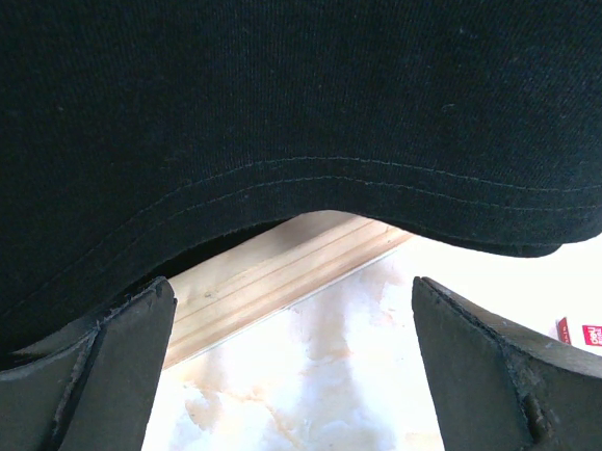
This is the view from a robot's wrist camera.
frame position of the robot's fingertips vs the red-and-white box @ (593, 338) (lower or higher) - higher
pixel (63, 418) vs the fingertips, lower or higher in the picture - lower
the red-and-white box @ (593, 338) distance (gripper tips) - 15.0 cm
